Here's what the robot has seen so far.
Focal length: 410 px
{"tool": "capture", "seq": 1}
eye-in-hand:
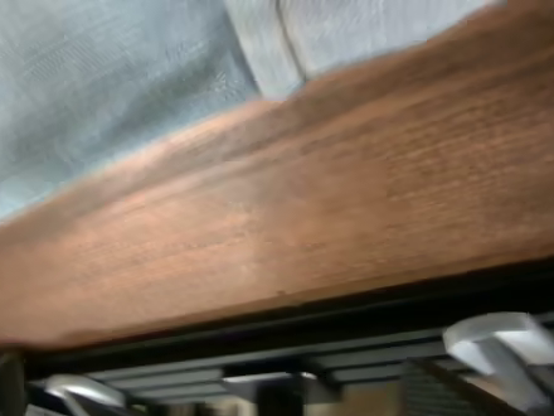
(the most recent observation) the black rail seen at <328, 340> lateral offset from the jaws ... 42 mm right
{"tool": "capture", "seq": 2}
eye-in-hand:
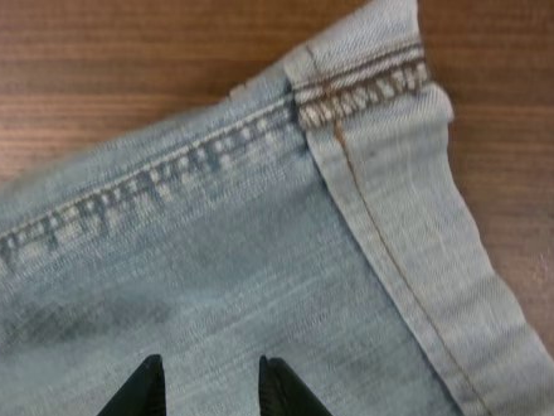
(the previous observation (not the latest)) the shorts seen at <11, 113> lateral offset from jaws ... 48 mm left
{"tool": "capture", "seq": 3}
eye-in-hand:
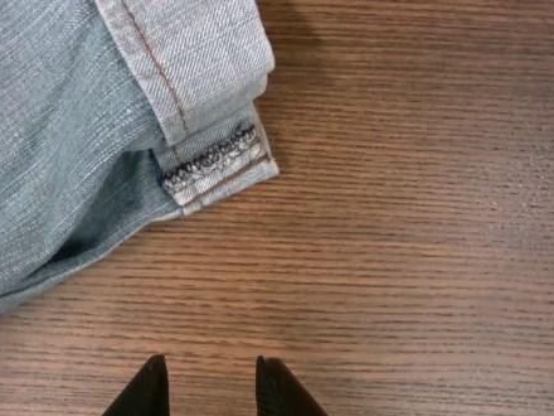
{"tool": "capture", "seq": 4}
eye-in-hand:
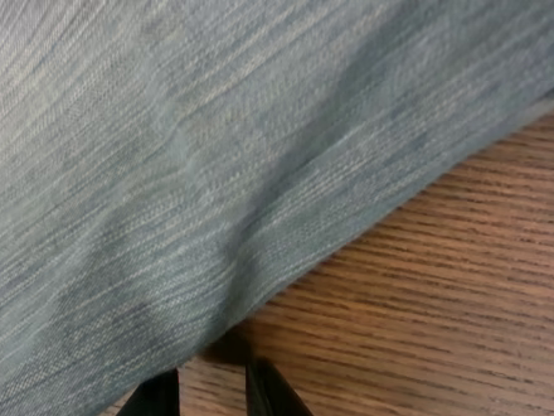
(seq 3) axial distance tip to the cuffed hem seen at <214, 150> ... 51 mm
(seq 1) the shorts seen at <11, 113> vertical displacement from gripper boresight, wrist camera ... 56 mm up
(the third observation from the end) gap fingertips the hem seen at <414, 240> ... 88 mm
